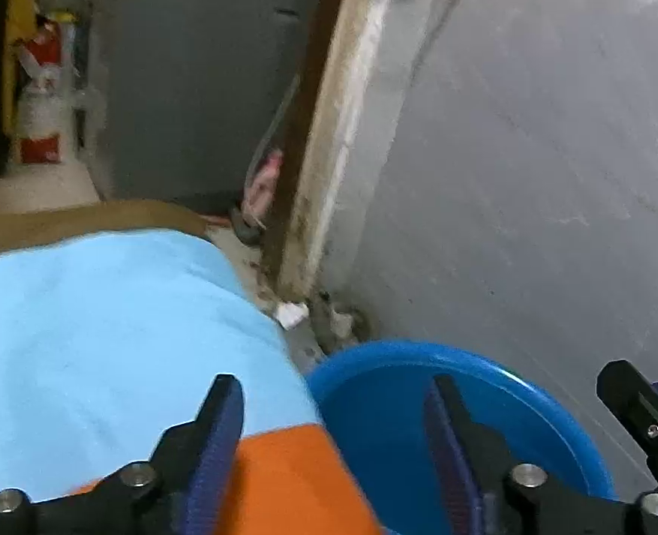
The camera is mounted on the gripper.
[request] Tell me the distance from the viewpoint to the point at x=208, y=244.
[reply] 271 millimetres
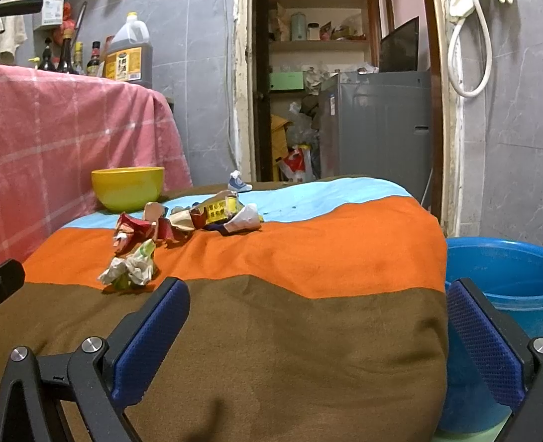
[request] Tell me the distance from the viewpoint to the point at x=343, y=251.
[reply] 265 millimetres
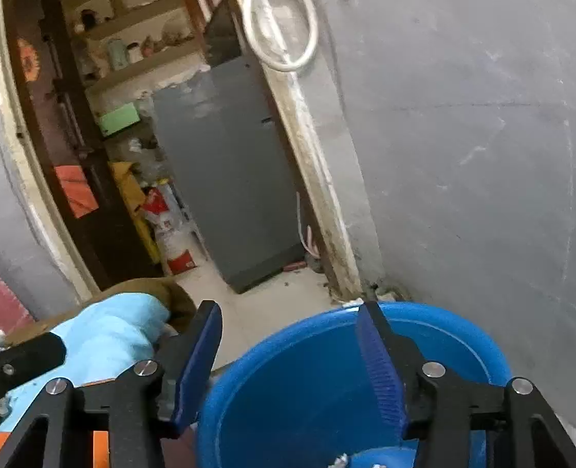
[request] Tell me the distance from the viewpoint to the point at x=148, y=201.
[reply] 1550 millimetres
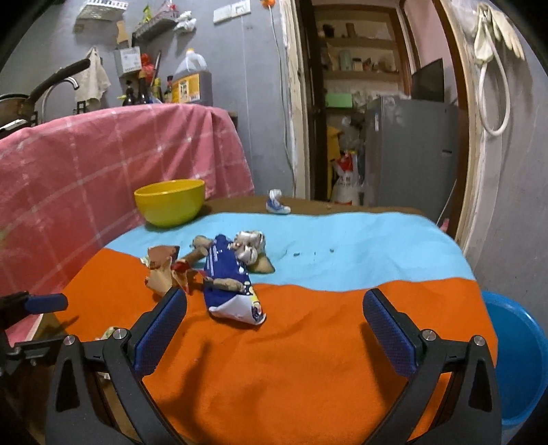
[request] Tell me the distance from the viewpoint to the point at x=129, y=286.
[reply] 187 millimetres
